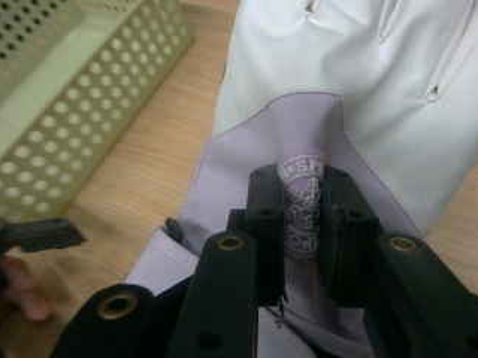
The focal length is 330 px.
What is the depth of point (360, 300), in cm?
7.8
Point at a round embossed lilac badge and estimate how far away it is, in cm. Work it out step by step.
Pixel: (299, 167)
Edge pixels: (300, 149), (300, 254)
Span in pixels = 254 - 149 = 105 px
Real span ≈ 3.0 cm
Distance = focal length × real span / span in pixels = 330 × 3.0 / 105 = 9.4 cm
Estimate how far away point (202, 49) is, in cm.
36.3
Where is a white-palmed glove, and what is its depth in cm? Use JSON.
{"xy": [369, 84], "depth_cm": 9.4}
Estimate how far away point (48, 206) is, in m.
0.279
